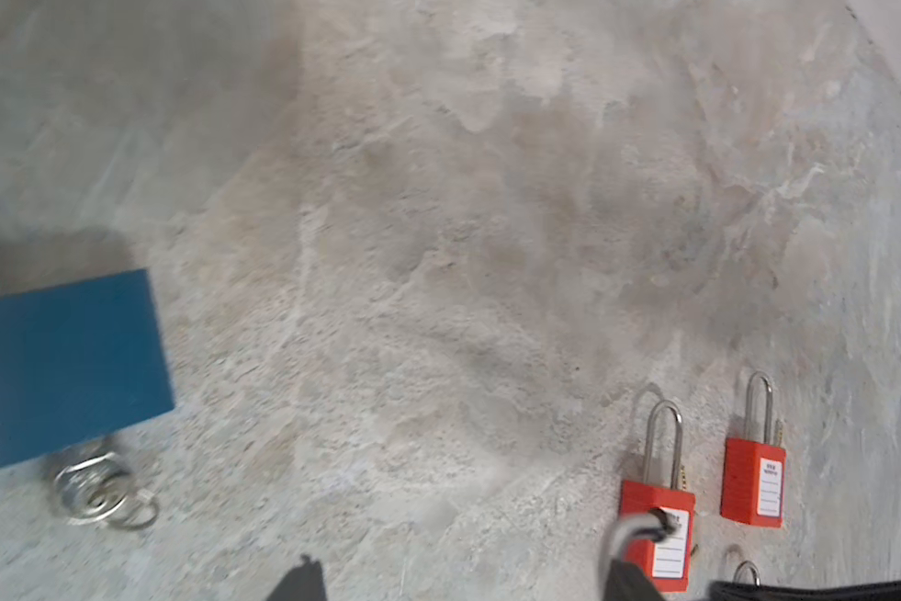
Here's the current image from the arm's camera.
- Poking the big blue padlock at 58,352 so it moves toward the image's vertical centre line: left or right side?
= left
- Would the big blue padlock at 58,352 need a longer hook than the red plastic-bodied padlock at 664,555 to pull it in to the camera?
= no
- Should I advise someone starting from the red plastic-bodied padlock at 664,555 to search to the right in the image for the big blue padlock at 58,352?
= no
- Which direction, right or left, do you sweep the red plastic-bodied padlock at 664,555 to get it closer to the gripper, as the camera sees it?
= left
- Of the big blue padlock at 58,352 and the red plastic-bodied padlock at 664,555, is the big blue padlock at 58,352 the one that isn't nearer the camera?
= no
